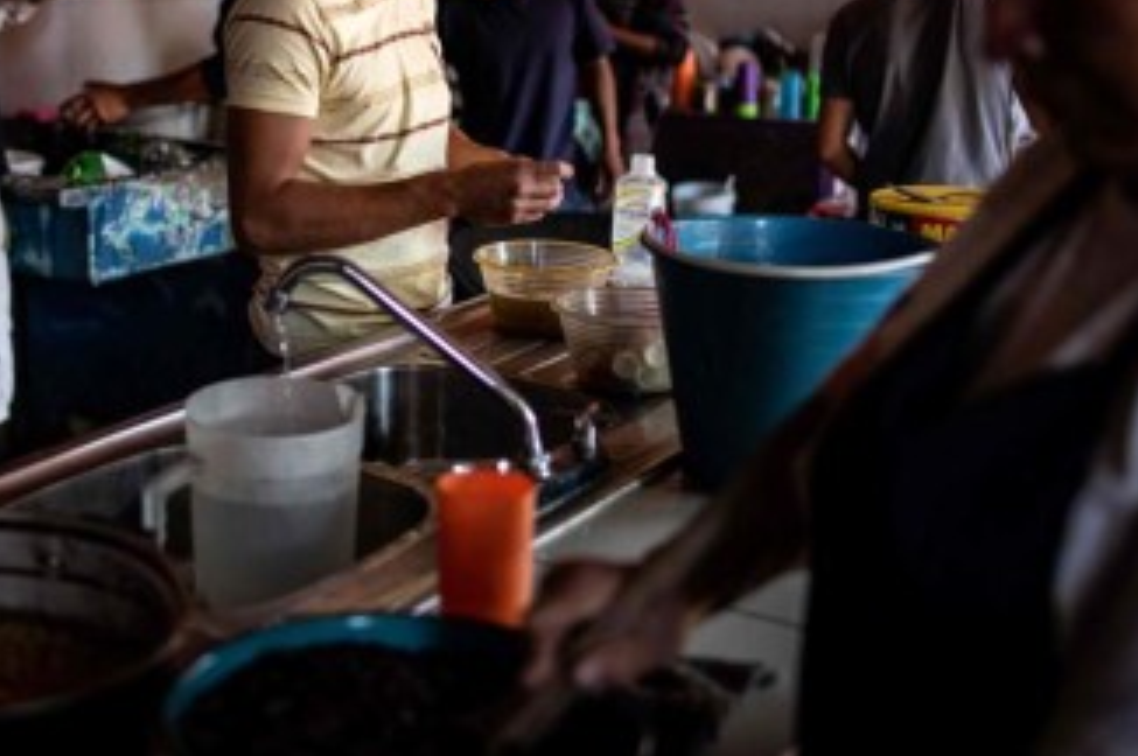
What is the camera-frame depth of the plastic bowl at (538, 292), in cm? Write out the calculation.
Opposite edges: (474, 260), (614, 260)
Actual size across the line of sight ≈ 21.3 cm
Size in the image = 614 − 474 = 140 px
Focal length ≈ 1720 px
Depth = focal length × actual size ÷ size in the image = 1720 × 21.3 ÷ 140 = 261.7 cm
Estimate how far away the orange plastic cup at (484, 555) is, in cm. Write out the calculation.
Opposite edges: (486, 463), (480, 621)
Actual size across the line of sight ≈ 14.2 cm
Size in the image = √((486 − 480)² + (621 − 463)²) = 158 px
Depth = focal length × actual size ÷ size in the image = 1720 × 14.2 ÷ 158 = 154.6 cm
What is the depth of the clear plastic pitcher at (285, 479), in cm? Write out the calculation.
Opposite edges: (268, 374), (268, 601)
Actual size across the line of sight ≈ 22.3 cm
Size in the image = 601 − 374 = 227 px
Depth = focal length × actual size ÷ size in the image = 1720 × 22.3 ÷ 227 = 169.0 cm
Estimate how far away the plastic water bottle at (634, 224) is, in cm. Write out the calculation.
Opposite edges: (640, 154), (636, 285)
Actual size across the line of sight ≈ 21.2 cm
Size in the image = √((640 − 636)² + (285 − 154)²) = 131 px
Depth = focal length × actual size ÷ size in the image = 1720 × 21.2 ÷ 131 = 278.4 cm
